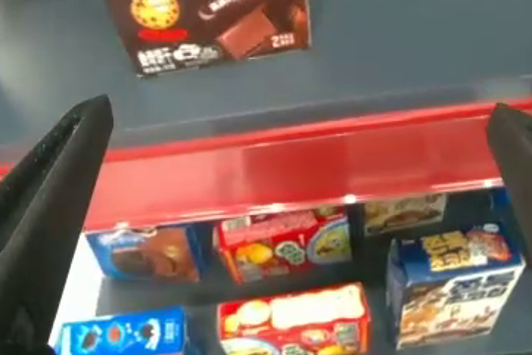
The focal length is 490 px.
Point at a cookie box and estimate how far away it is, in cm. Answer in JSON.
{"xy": [298, 327], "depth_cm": 49.2}
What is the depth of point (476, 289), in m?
0.456
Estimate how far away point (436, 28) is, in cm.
25.5
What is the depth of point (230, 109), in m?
0.235
